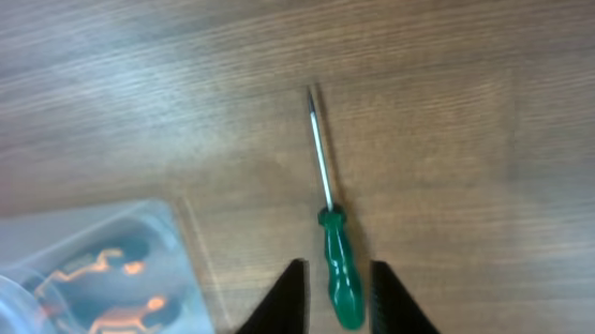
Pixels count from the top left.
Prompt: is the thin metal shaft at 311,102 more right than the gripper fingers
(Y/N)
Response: N.

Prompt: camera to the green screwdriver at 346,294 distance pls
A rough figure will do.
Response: Roughly 19 cm.

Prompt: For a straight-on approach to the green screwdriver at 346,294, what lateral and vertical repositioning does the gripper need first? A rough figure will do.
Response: 0 cm right / 8 cm down.

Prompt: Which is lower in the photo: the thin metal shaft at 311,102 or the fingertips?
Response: The fingertips.

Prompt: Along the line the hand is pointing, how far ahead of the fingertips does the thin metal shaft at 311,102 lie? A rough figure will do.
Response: Roughly 10 cm.

